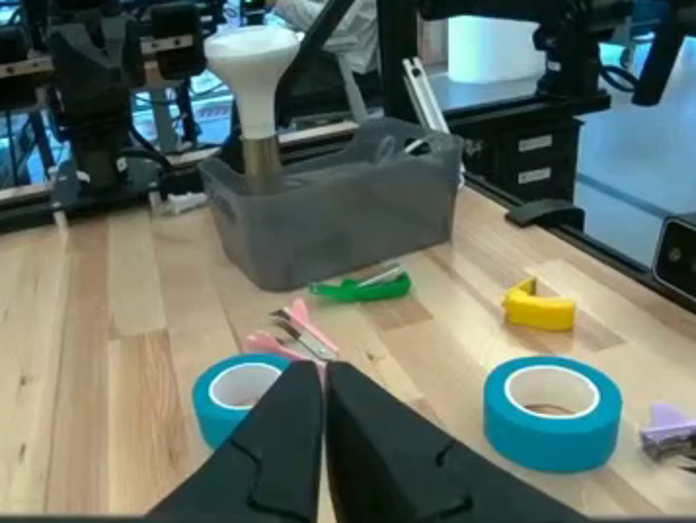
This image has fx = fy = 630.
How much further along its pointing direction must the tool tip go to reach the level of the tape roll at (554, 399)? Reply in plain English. 0.179 m forward.
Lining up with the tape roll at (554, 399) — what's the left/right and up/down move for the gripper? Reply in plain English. That's 0.134 m right and 0.109 m down.
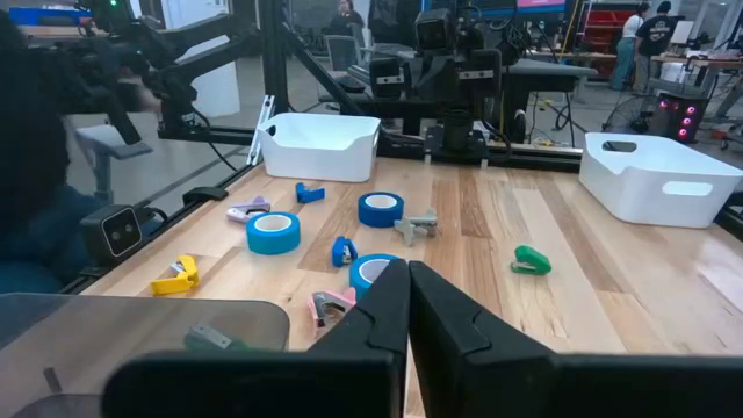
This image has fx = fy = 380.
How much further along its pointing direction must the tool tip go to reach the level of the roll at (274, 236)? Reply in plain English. 0.288 m forward.
